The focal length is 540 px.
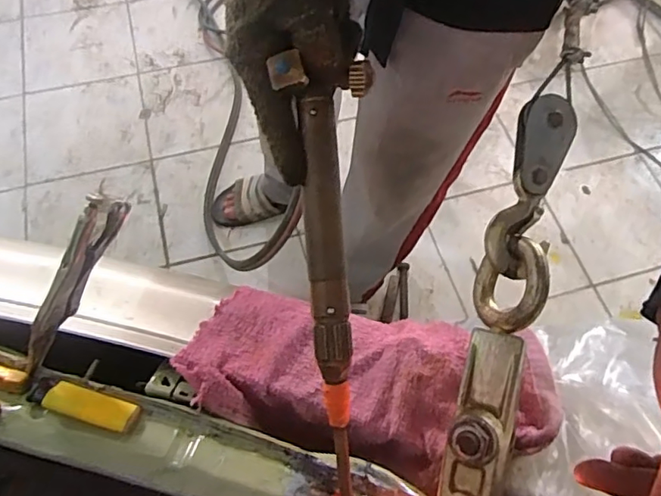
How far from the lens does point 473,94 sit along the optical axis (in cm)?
56.0

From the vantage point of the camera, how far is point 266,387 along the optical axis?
452 mm

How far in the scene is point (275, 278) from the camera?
4.063 ft

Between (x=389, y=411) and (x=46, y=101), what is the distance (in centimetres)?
148.5

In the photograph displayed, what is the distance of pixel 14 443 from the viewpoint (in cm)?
40.3

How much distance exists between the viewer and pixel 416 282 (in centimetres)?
125.0

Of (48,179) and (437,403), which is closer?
(437,403)

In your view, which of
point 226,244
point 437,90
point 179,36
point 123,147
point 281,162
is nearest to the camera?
point 281,162

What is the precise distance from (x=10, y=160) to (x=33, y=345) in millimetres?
1237

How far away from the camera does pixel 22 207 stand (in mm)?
1359

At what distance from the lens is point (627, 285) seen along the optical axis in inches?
49.54

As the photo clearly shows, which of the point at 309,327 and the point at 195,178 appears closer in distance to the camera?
the point at 309,327

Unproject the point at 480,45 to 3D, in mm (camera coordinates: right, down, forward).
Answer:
(140, -189, 502)

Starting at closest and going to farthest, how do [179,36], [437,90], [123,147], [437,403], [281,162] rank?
[281,162] < [437,403] < [437,90] < [123,147] < [179,36]

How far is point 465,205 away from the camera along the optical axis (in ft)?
4.509

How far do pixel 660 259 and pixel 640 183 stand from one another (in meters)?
0.229

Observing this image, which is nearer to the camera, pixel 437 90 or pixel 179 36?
pixel 437 90

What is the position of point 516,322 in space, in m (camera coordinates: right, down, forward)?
(0.130, 0.052, 0.382)

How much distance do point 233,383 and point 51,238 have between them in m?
1.094

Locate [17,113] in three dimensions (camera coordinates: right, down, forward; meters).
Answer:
(-0.880, -0.380, 1.513)

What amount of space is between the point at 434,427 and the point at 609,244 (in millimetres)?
1080

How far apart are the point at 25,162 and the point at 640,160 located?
5.352ft

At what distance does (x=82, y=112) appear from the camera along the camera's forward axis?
1502 mm
